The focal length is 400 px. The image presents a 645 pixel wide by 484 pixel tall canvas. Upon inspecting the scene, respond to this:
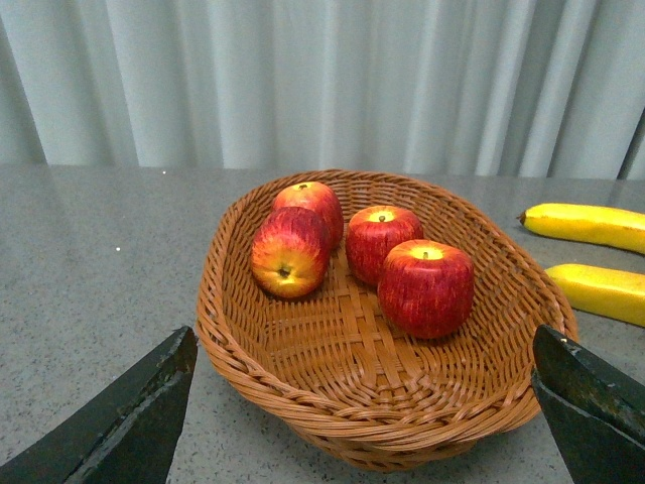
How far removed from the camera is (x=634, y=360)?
30.8 centimetres

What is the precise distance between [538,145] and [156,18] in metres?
0.622

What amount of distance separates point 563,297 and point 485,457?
113 millimetres

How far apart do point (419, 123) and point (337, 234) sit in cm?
34.0

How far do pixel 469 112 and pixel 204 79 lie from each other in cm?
42.5

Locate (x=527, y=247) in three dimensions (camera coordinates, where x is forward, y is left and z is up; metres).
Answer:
(0.458, -0.235, 0.001)

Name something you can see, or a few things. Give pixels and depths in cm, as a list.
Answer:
- apples (425,286): 27.1 cm

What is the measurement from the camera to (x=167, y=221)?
497mm

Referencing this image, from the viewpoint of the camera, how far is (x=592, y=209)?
0.461m

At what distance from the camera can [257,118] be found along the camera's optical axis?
653mm

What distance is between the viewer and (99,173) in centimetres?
64.4

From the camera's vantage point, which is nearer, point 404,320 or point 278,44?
point 404,320

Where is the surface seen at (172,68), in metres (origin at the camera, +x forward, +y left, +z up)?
(0.622, 0.232, 0.280)

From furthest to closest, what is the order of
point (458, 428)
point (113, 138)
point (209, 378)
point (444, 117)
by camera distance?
point (113, 138) > point (444, 117) > point (209, 378) > point (458, 428)

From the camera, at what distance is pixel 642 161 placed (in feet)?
2.164

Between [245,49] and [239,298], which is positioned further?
[245,49]

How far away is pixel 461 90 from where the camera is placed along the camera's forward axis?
631 millimetres

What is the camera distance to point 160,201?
21.67 inches
